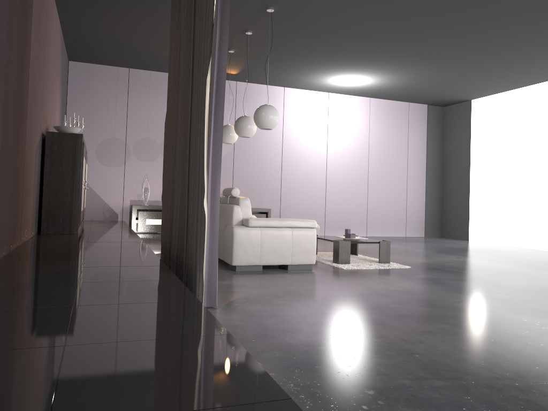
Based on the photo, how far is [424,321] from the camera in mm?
3018

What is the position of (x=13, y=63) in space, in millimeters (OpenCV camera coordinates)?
(-1771, -804, 3225)

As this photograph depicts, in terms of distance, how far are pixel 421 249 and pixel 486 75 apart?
10.6 feet

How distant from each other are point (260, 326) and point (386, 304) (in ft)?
3.75

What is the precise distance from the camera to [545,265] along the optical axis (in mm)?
6151

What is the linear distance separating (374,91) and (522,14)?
13.7 ft

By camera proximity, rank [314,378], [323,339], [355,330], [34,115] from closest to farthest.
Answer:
[314,378] < [323,339] < [355,330] < [34,115]

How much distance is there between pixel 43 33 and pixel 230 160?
4.78 m

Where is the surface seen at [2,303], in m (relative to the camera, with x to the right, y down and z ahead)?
(-1.06, 0.48, 1.85)

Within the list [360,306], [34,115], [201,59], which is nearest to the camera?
[201,59]

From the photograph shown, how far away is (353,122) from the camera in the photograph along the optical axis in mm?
10092

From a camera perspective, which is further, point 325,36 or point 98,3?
point 325,36

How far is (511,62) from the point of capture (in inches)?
291

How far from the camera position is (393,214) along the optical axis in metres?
10.4

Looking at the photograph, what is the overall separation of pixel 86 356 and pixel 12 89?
2.57 metres

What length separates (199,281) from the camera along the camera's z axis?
2708mm

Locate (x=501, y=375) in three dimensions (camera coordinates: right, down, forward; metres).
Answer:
(1.00, 0.86, 2.09)

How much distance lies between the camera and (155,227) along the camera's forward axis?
820 cm

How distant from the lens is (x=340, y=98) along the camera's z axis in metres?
9.99

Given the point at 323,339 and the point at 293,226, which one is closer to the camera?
the point at 323,339

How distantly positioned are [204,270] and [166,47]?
539 centimetres

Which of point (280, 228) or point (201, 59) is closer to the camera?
point (201, 59)

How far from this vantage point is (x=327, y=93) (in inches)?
389
